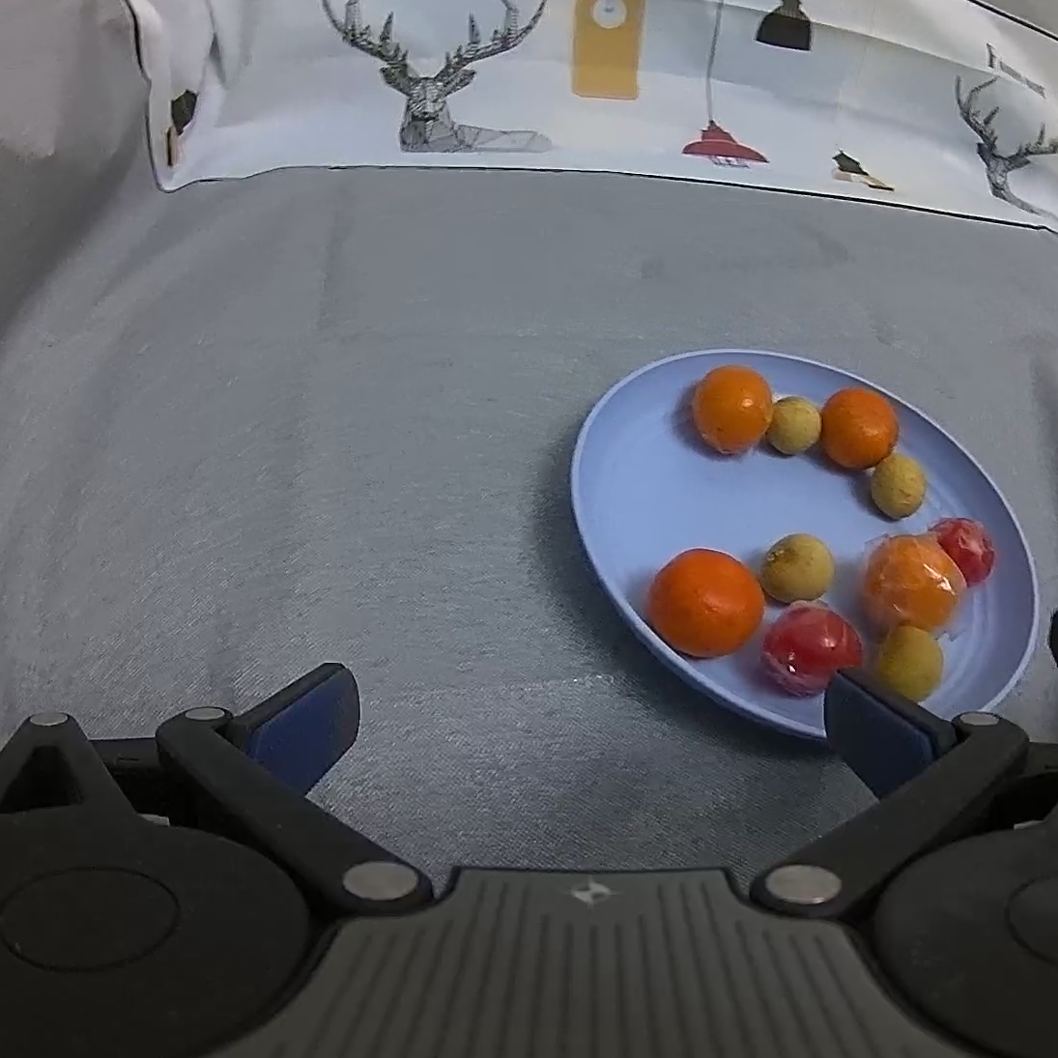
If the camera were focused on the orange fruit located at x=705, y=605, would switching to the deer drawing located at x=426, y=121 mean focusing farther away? yes
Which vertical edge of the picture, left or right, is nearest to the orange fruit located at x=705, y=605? right
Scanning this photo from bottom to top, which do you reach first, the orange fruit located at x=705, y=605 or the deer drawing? the orange fruit
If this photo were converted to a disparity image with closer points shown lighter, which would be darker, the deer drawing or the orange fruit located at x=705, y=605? the deer drawing
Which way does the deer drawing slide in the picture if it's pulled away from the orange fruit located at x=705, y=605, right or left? left
